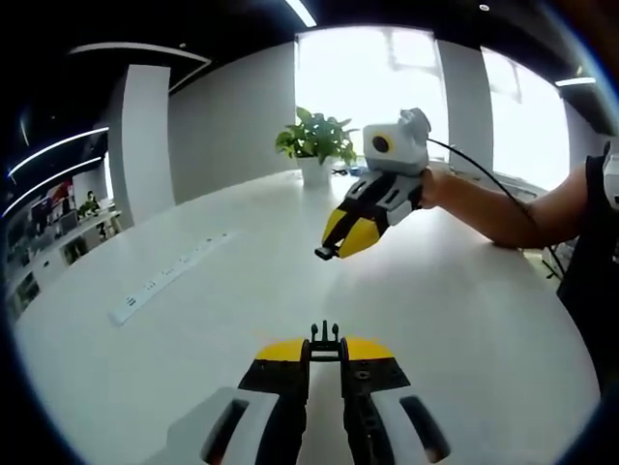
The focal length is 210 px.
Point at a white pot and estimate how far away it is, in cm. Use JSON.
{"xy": [316, 174], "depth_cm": 85.2}
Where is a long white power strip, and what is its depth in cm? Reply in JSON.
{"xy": [186, 263], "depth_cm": 28.8}
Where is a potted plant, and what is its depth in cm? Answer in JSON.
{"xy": [319, 138], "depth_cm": 75.7}
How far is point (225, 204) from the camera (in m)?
0.664
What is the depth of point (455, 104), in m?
1.447
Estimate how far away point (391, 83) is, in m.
1.627
